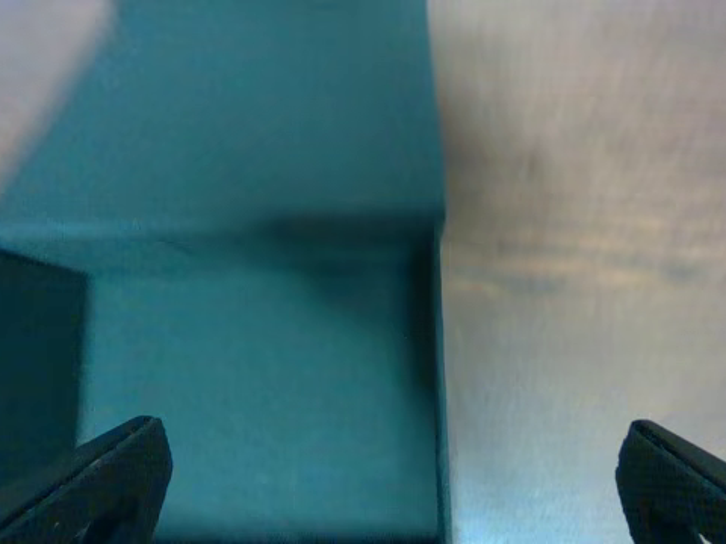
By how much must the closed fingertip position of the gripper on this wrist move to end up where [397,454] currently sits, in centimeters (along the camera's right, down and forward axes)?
(1.4, 6.2, 16.1)

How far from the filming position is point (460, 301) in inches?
10.52

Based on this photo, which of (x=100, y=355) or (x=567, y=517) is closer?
(x=567, y=517)

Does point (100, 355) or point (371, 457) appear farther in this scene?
point (100, 355)

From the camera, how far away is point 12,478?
227mm

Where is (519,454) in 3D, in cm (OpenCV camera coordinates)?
(8.2, 9.5, 25.1)

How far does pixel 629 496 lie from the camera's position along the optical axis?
8.9cm

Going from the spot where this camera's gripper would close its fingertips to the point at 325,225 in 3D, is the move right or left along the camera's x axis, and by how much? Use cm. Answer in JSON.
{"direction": "left", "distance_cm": 2.1}

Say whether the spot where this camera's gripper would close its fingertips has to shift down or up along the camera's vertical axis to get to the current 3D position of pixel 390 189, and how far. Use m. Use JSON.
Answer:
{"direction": "up", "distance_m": 0.070}

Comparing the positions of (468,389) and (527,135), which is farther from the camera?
(527,135)

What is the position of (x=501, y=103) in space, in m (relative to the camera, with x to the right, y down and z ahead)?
(0.082, -0.099, 0.285)

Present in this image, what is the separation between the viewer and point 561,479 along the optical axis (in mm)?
247

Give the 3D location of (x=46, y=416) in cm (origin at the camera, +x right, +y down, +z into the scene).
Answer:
(-15.5, 7.1, 24.7)

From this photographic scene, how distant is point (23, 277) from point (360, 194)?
163mm

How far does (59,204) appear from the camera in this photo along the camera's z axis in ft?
0.724

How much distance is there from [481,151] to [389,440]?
0.554ft

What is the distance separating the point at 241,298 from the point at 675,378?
0.781 feet

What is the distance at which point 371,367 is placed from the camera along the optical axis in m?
0.264

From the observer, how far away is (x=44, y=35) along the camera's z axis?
1.055 feet

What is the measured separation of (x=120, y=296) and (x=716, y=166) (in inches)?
13.62

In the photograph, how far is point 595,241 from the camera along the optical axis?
0.266m

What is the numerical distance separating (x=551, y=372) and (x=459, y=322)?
0.055 metres

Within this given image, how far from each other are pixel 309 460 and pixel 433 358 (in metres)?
0.084

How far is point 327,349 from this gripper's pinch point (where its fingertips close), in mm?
175

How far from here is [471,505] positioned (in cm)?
24.9
